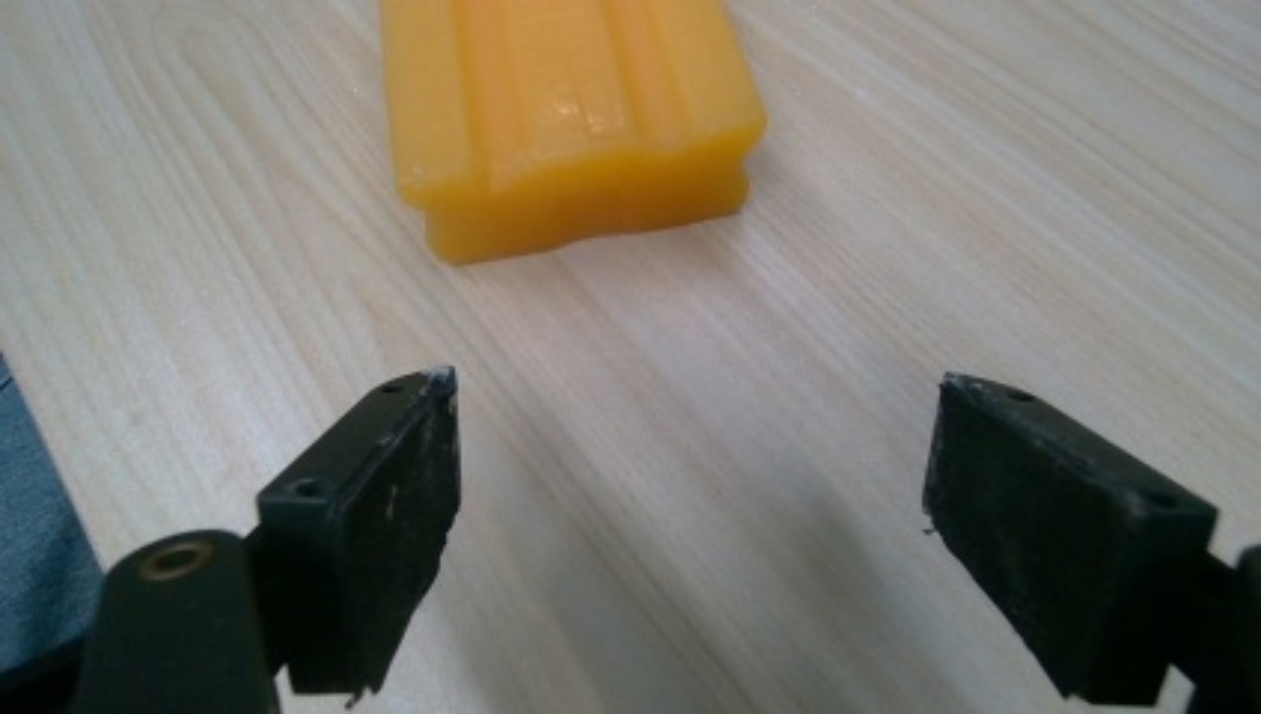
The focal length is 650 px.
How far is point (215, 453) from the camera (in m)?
0.131
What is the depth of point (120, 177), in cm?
15.8
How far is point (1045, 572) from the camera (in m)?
0.071
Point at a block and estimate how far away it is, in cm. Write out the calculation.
Location: (566, 102)
Edges: (391, 132), (762, 132)
Apparent size = 762 - 391 = 371 px
Physical size ~ 7.1 cm
Depth = focal length * physical size / apparent size = 650 * 7.1 / 371 = 12.4 cm
